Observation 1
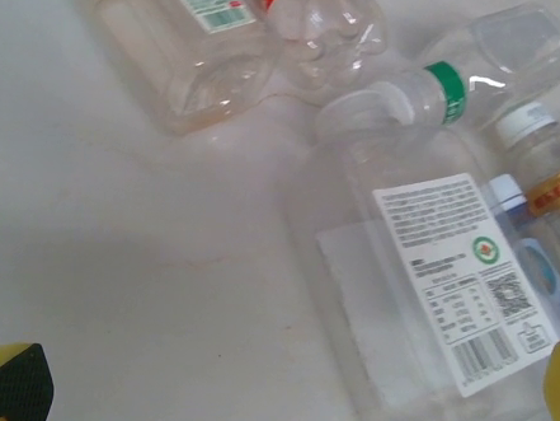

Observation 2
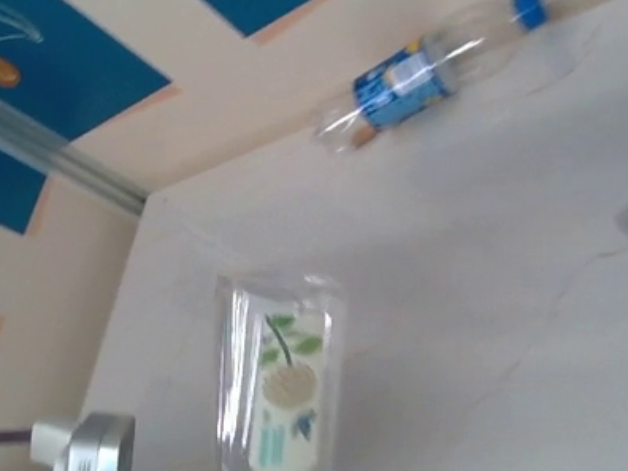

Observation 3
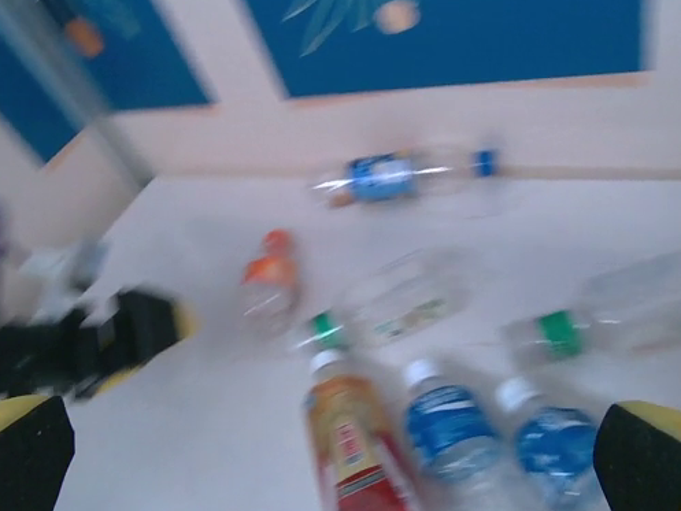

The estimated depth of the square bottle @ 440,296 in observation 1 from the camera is 196 mm.
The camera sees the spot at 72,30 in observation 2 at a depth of 679 mm.
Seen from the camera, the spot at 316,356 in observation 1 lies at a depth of 220 mm.
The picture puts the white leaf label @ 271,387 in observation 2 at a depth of 268 mm.
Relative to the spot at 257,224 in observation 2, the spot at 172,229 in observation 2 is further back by 133 mm.
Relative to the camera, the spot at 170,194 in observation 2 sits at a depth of 891 mm.
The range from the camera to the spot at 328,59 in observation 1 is 262 mm.
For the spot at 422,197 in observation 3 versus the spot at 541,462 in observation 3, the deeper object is the spot at 422,197 in observation 3.
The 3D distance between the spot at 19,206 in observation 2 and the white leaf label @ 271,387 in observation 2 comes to 702 mm.
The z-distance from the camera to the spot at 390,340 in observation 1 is 193 mm.
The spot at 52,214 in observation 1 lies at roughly 204 mm from the camera.
